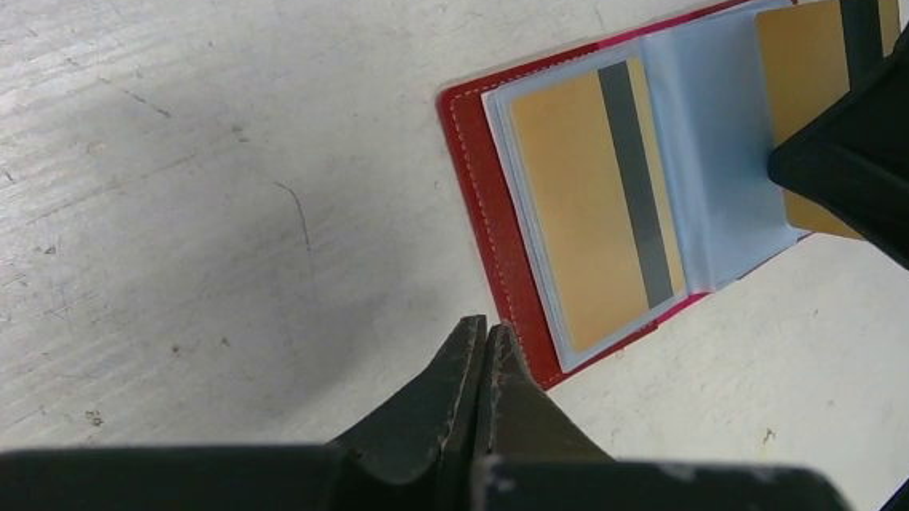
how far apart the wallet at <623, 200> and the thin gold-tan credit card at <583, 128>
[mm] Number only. 29
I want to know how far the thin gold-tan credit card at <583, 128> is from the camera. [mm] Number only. 198
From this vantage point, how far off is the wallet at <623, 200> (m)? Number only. 0.210
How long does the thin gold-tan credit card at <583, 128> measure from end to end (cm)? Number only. 8.6
